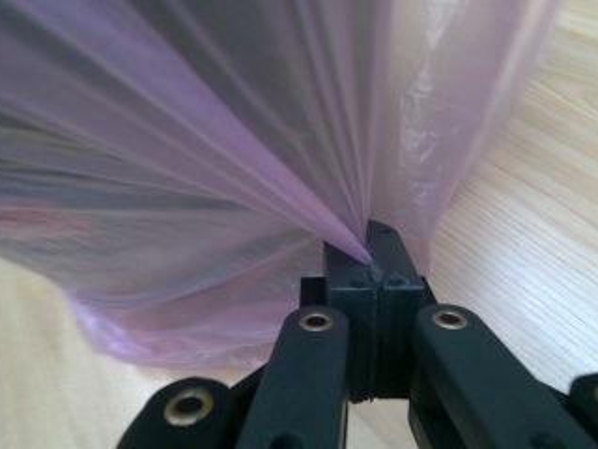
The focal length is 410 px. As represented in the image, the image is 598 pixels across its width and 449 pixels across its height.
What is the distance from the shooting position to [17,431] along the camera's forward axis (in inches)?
7.40

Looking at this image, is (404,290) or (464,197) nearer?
(404,290)

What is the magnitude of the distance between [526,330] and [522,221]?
50 millimetres

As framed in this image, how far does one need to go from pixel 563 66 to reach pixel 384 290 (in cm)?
22.0

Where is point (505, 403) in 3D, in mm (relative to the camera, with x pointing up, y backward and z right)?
(-23, -50, 26)

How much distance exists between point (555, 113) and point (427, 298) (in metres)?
0.181

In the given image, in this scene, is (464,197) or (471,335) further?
(464,197)

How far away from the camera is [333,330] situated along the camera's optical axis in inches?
2.69

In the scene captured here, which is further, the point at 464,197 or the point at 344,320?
the point at 464,197

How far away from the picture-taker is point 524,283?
163 mm

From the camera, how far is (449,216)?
0.621 ft

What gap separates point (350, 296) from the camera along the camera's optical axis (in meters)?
0.079

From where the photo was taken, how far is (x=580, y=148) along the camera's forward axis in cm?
18.9

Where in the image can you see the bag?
(208, 141)

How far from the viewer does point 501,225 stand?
0.588ft

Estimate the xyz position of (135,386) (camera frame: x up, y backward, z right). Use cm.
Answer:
(-7.2, -18.5, -7.3)

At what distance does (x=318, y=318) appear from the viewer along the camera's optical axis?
0.073 metres

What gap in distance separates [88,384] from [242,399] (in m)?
0.164
